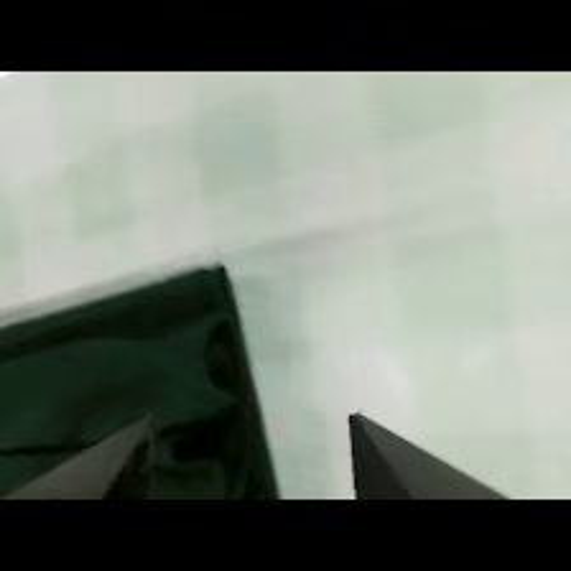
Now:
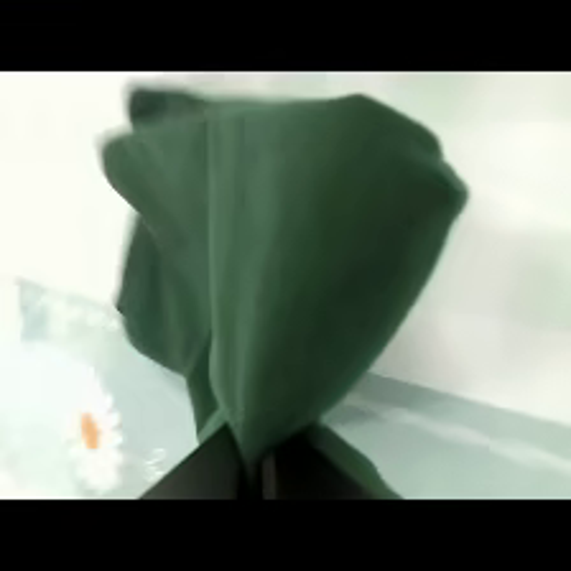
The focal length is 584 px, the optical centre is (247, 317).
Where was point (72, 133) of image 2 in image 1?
out of view
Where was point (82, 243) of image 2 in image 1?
out of view
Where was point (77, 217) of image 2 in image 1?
out of view
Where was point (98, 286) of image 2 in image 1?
out of view
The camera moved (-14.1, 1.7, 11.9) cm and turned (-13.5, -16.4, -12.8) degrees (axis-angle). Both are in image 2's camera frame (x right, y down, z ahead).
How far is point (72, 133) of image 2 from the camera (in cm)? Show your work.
Match in image 1: out of view, so can't triangulate
Estimated depth ~ 47.4 cm
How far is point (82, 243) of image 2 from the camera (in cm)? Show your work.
Match in image 1: out of view, so can't triangulate
Estimated depth ~ 50.2 cm
